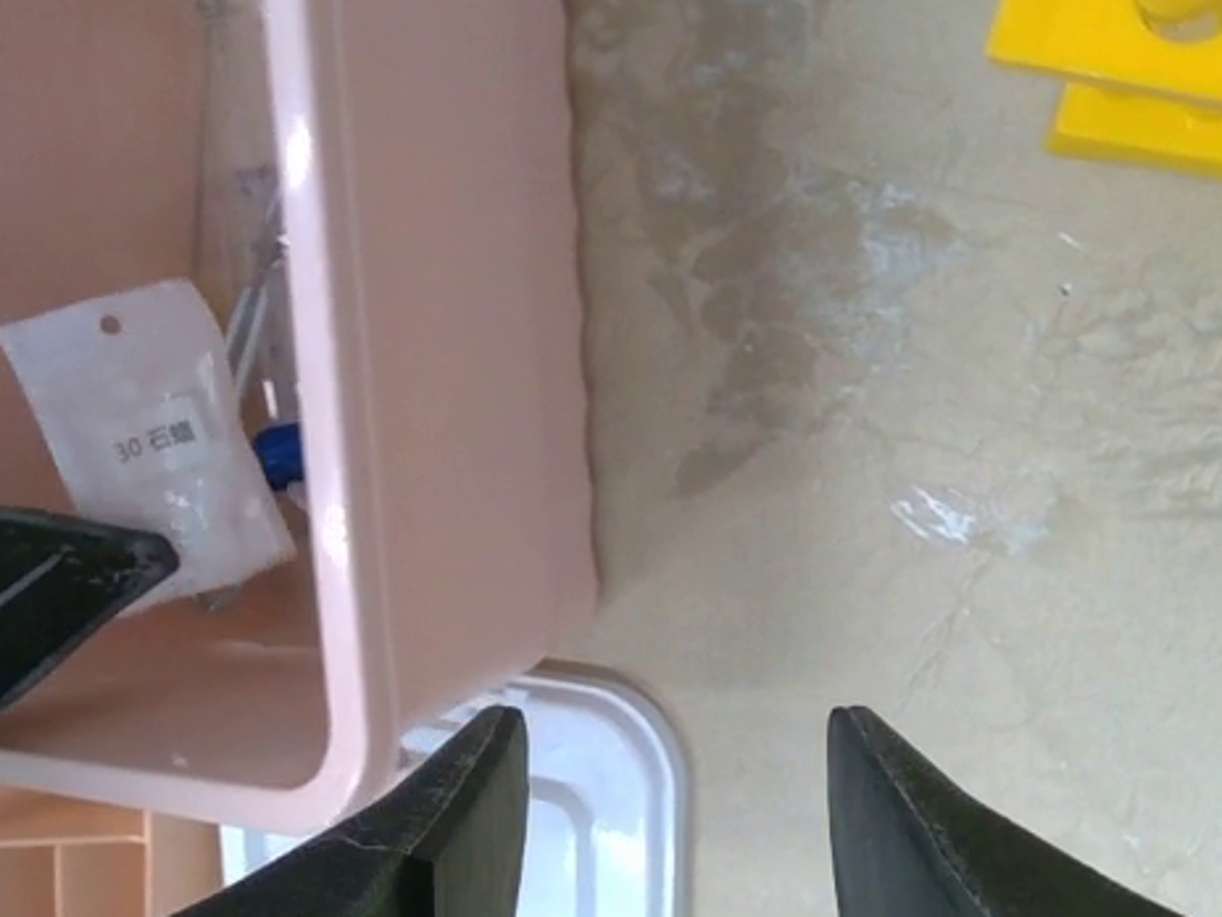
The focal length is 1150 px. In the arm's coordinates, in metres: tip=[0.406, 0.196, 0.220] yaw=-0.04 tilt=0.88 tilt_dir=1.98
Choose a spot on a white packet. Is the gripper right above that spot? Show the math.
White packet: at (119, 357)
Spot straight below the gripper: (1012, 581)
Offset right in the picture ≈ -0.242 m
Offset up in the picture ≈ 0.067 m
Picture right, in the arm's axes = (cos(yaw), sin(yaw)) = (cos(-0.04), sin(-0.04)) = (0.999, -0.040)
Picture up, in the arm's axes = (-sin(yaw), cos(yaw)) = (0.040, 0.999)
Move = offset right × picture right + offset up × picture up = -0.242 × (0.999, -0.040) + 0.067 × (0.040, 0.999) = (-0.239, 0.077) m
New position = tip + move = (0.406, 0.196) + (-0.239, 0.077) = (0.167, 0.273) m
Distance to move = √((-0.239)² + 0.077²) = 0.251 m
Lined up (within 0.02 m)? 0.251 ≥ 0.02, so no
